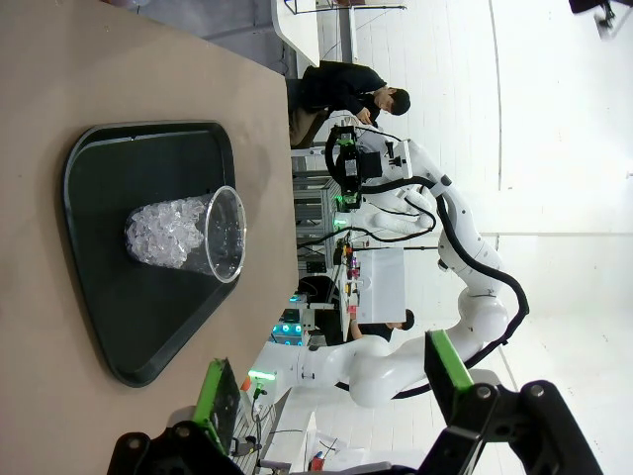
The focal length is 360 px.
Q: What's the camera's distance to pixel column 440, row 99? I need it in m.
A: 3.55 meters
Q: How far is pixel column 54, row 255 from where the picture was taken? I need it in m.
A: 0.24 meters
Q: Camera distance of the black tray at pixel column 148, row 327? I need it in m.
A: 0.37 meters
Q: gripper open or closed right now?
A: The gripper is open, with its two fingers spread well apart.
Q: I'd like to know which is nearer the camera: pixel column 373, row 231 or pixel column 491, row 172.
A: Pixel column 373, row 231
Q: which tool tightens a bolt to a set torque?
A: a torque wrench
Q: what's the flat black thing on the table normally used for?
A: It's a tray, normally used for carrying food and drinks.
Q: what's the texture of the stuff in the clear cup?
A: It's a lumpy pile of clear, shiny, ice-like chunks.
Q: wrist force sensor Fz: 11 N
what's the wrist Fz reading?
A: The wrist force sensor reads 11 N on Fz.
